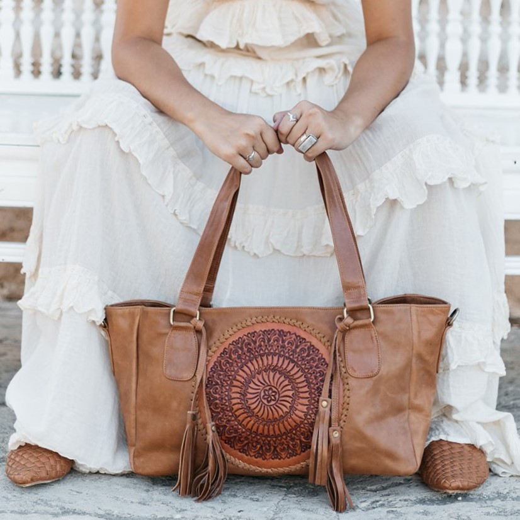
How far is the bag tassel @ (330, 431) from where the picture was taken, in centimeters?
156.6cm
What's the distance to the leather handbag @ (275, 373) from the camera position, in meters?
1.584m
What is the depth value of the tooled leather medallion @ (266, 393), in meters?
1.584m
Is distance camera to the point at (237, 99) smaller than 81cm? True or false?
false
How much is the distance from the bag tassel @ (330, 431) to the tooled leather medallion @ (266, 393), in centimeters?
9.7cm
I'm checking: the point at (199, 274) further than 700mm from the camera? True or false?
true
